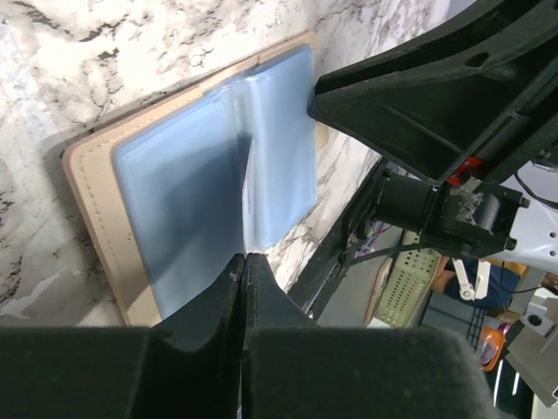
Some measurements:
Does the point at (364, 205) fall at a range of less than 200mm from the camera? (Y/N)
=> N
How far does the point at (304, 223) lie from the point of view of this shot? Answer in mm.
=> 302mm
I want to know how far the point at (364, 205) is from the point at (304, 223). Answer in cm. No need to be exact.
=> 16cm
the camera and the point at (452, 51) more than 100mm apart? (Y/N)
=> Y
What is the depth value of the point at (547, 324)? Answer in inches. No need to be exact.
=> 31in
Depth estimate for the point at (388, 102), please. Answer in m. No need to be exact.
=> 0.19m
